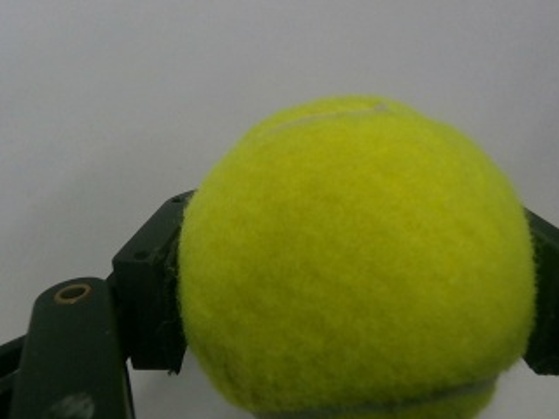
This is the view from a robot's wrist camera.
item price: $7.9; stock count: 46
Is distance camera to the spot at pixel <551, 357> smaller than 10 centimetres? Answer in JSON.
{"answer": true}

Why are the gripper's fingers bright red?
They aren't red; they're black.

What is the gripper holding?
The gripper is holding a tennis ball.

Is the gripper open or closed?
Partly open, around an object.

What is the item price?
The item price is $7.9.

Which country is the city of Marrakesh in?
Marrakesh is in Morocco.

